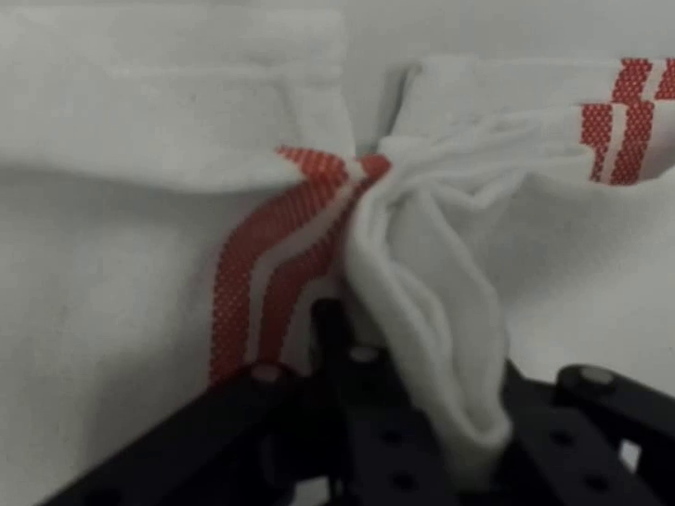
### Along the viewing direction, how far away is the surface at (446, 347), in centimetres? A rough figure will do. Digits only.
13

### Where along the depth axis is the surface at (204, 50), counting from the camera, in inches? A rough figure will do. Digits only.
6

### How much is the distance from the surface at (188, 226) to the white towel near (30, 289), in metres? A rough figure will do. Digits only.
0.04

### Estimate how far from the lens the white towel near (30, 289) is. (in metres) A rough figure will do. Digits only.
0.16

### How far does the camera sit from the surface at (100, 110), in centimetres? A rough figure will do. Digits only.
16

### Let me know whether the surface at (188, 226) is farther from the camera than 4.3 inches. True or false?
True.

